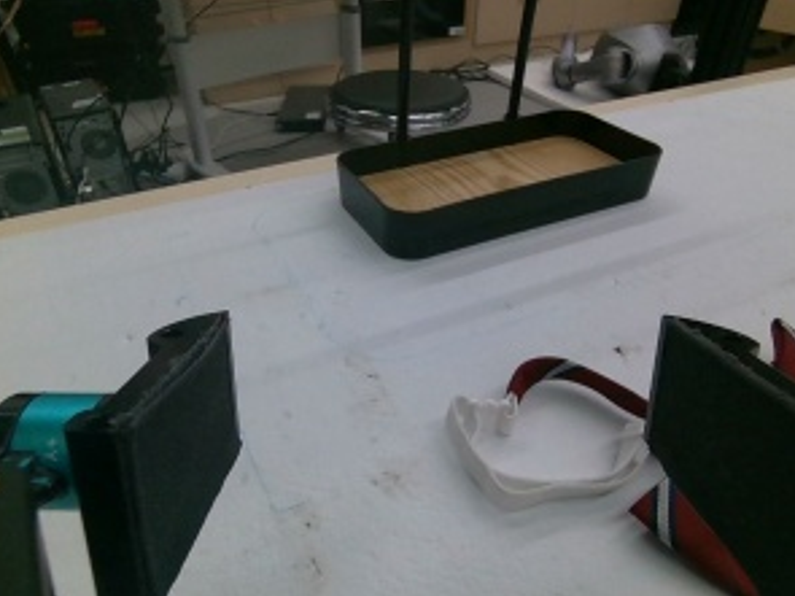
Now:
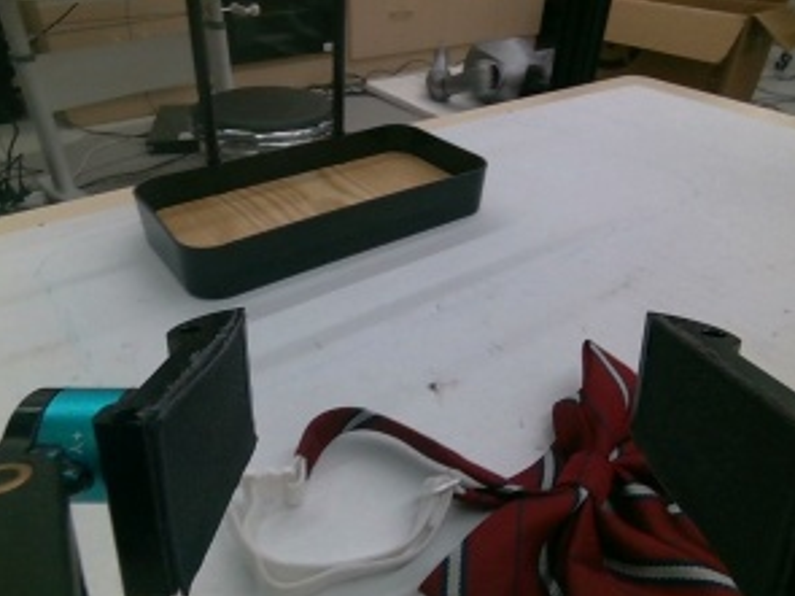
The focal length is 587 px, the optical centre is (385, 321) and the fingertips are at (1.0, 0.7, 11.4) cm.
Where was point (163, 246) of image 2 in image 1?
[364, 210]
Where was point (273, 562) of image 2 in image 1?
[500, 473]
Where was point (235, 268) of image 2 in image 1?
[429, 233]
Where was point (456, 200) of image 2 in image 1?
[628, 185]
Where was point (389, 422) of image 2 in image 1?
[590, 373]
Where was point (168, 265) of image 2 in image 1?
[365, 227]
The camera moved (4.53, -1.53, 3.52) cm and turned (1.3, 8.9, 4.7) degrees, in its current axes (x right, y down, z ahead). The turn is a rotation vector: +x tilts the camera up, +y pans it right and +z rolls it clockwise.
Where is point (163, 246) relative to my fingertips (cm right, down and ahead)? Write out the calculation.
Match in image 1: (364, 210)
Lens distortion: small
Without the rotation = (364, 210) rotated by (-1.3, -8.9, -4.7) degrees = (263, 228)
Shift in x = 263 - 163 = 100 px
Pixels from centre = 263 - 385 = -122 px
Depth = (focal length * move right - pixels from centre * move ahead) / shift = (587 * 4.53 - (-122) * 3.52) / 100 = (2659.11 - (-429.44)) / 100 = 3088.55 / 100 = 30.9 cm
Right of the camera = (x - centre x) * depth / focal length = (163 - 385) * 30.9 / 587 = -11.7 cm
Down from the camera = (y - centre y) * depth / focal length = (246 - 321) * 30.9 / 587 = -3.9 cm
From the fingertips = (right, down, depth) - fingertips = (-11.7, -3.9, 30.9) - (1.0, 0.7, 11.4) = (-12.7, -4.6, 19.5) cm
Between the fingers? no
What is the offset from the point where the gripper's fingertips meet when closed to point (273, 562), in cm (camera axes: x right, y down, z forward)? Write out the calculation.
Match in image 1: (500, 473)
Lens distortion: small
Without the rotation = (500, 473) rotated by (-1.3, -8.9, -4.7) degrees = (420, 478)
Shift in x = 420 - 273 = 147 px
Pixels from centre = 420 - 385 = 35 px
Depth = (focal length * move right - pixels from centre * move ahead) / shift = (587 * 4.53 - 35 * 3.52) / 147 = (2659.11 - 123.2) / 147 = 2535.91 / 147 = 17.3 cm
Right of the camera = (x - centre x) * depth / focal length = (273 - 385) * 17.3 / 587 = -3.3 cm
Down from the camera = (y - centre y) * depth / focal length = (562 - 321) * 17.3 / 587 = 7.1 cm
From the fingertips = (right, down, depth) - fingertips = (-3.3, 7.1, 17.3) - (1.0, 0.7, 11.4) = (-4.3, 6.4, 5.9) cm
Between the fingers? no
